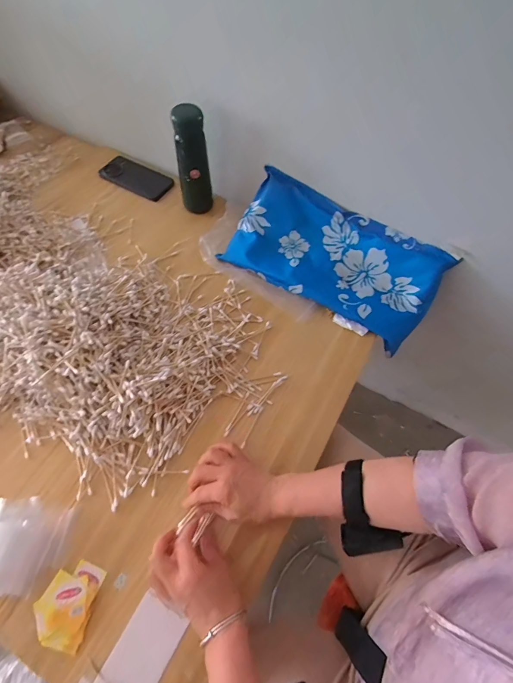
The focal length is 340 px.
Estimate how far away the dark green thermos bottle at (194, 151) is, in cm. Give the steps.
Edge pixels: (185, 103), (198, 214)
Real span parallel to the image plane ≈ 20.3 cm
Span in pixels = √((198 - 185)² + (214 - 103)²) = 112 px
Depth = focal length × real span / span in pixels = 340 × 20.3 / 112 = 61.6 cm
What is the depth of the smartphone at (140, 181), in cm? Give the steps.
Edge pixels: (105, 165), (167, 192)
Real span parallel to the image plane ≈ 14.3 cm
Span in pixels = √((167 - 105)² + (192 - 165)²) = 68 px
Depth = focal length × real span / span in pixels = 340 × 14.3 / 68 = 71.5 cm
